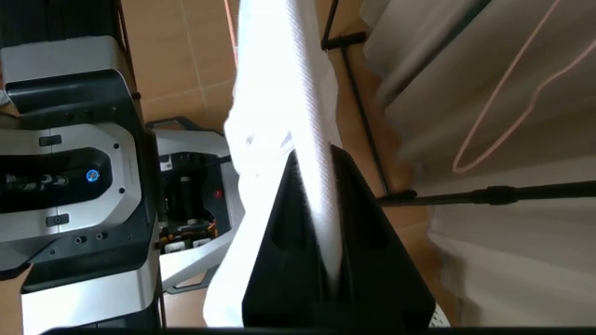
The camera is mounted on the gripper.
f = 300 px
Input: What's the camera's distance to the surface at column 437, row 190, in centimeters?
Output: around 116.7 centimeters
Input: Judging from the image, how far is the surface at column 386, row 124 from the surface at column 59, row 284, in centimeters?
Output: around 129.1 centimeters
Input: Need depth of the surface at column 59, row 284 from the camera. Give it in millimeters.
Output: around 366 millimeters
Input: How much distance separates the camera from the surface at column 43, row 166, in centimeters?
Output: around 39.7 centimeters
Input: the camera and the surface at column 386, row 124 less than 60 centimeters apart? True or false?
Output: false
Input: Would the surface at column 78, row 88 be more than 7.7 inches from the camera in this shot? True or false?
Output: true
